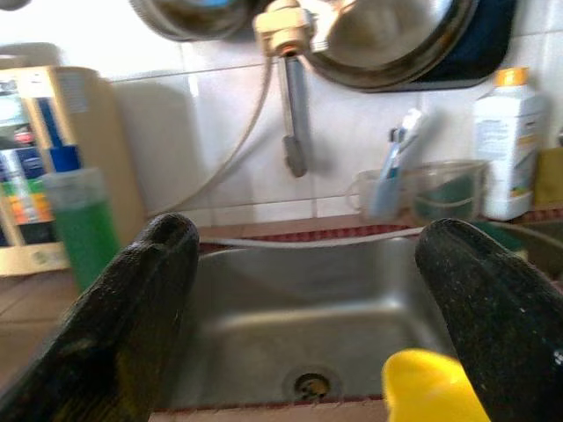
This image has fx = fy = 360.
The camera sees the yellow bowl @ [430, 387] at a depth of 214 millimeters.
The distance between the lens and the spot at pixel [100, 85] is 504 millimeters.
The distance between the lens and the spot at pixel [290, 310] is 606 millimeters.
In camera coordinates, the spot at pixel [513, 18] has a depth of 509 millimeters.
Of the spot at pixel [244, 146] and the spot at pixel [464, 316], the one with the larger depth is the spot at pixel [244, 146].
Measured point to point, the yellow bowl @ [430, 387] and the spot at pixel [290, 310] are 405 millimeters apart.
